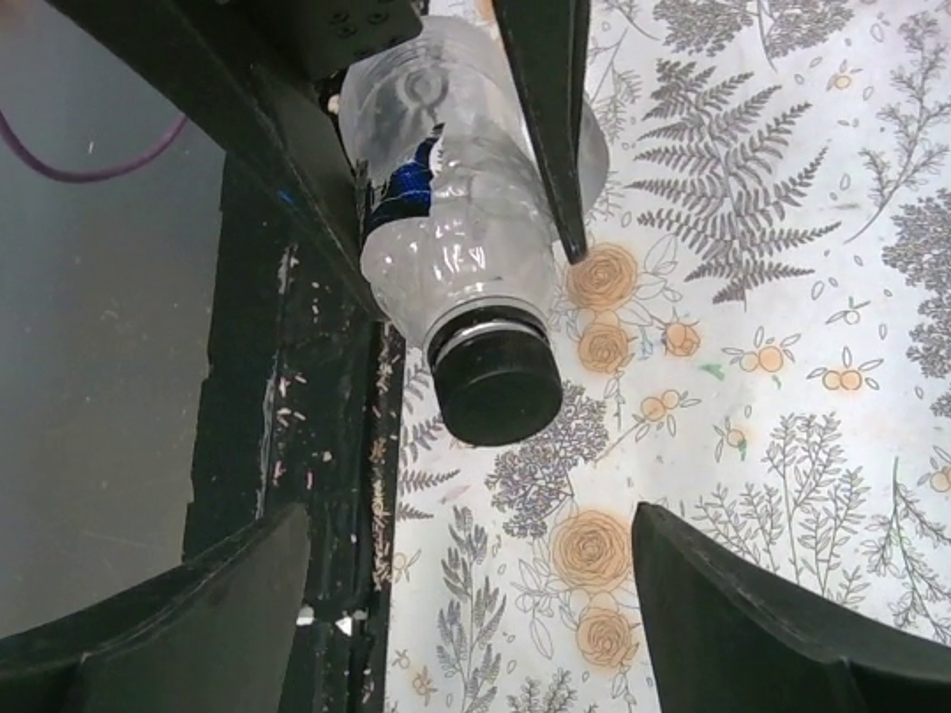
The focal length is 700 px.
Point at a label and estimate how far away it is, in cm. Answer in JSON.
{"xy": [403, 198], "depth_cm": 17.5}
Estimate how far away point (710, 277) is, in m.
0.356
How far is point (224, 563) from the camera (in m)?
0.105
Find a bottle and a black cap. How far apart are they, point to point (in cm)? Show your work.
Bottle: at (459, 228), depth ≈ 17.1 cm
Black cap: at (498, 383), depth ≈ 15.5 cm
Offset across the image ≈ 4.0 cm
Depth offset = 17.1 − 15.5 = 1.6 cm
Total distance = √(offset across the image² + depth offset²) = √(4.0² + 1.6²) = 4.3 cm
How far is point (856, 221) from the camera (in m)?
0.339
